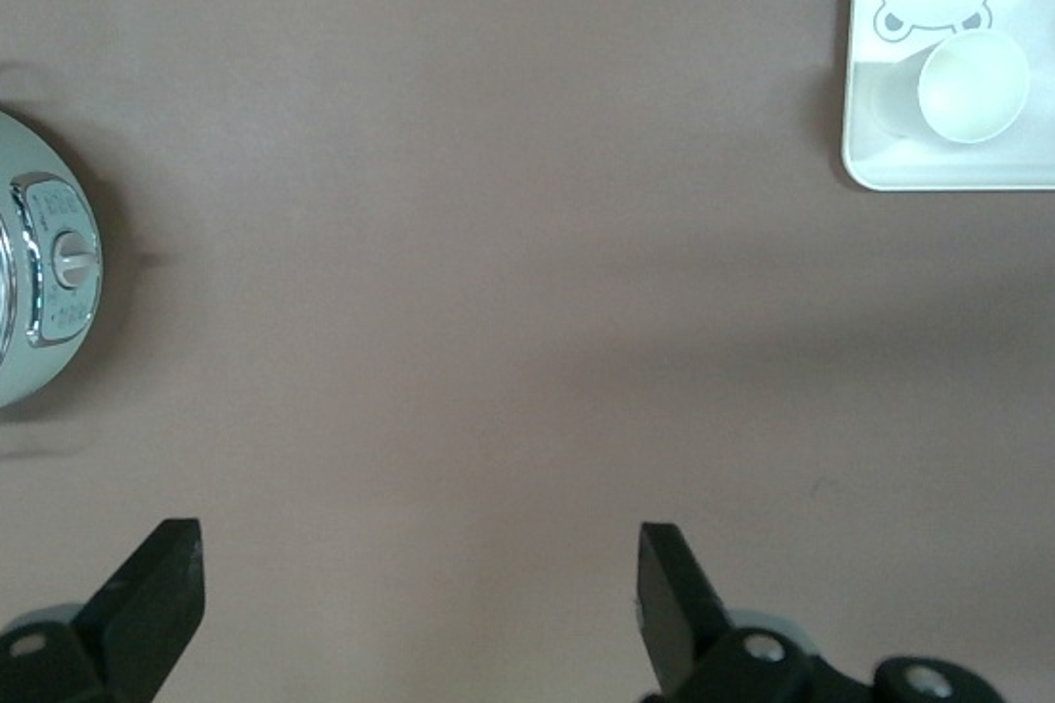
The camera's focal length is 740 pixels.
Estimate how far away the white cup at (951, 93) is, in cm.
53.9
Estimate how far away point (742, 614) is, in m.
0.652
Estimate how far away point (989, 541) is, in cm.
64.6
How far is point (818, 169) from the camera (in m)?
0.599
